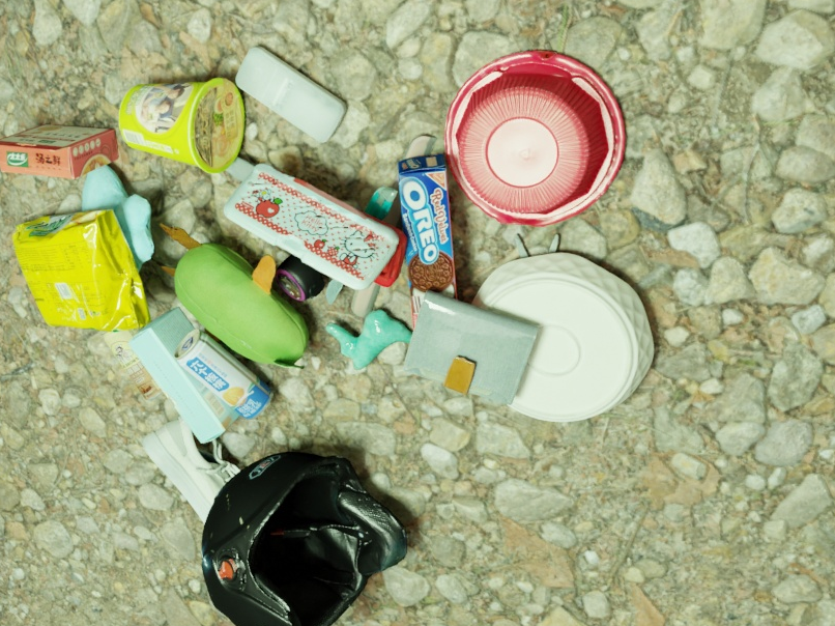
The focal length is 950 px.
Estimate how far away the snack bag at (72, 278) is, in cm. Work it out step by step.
Opposite edges: (20, 270), (138, 270)
Real span ≈ 15.5 cm
Span in pixels = 138 − 20 = 118 px
Depth = focal length × real span / span in pixels = 950 × 15.5 / 118 = 124.8 cm
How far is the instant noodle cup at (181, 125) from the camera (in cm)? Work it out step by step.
Opposite edges: (118, 125), (245, 125)
Real span ≈ 15.2 cm
Span in pixels = 245 − 118 = 127 px
Depth = focal length × real span / span in pixels = 950 × 15.2 / 127 = 113.7 cm
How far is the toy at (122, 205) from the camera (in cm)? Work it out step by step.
Opposite edges: (84, 177), (154, 247)
Real span ≈ 12.8 cm
Span in pixels = √((154 − 84)² + (247 − 177)²) = 99 px
Depth = focal length × real span / span in pixels = 950 × 12.8 / 99 = 122.8 cm
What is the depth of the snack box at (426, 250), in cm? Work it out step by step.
Opposite edges: (401, 160), (414, 325)
Real span ≈ 18.9 cm
Span in pixels = √((414 − 401)² + (325 − 160)²) = 166 px
Depth = focal length × real span / span in pixels = 950 × 18.9 / 166 = 108.2 cm
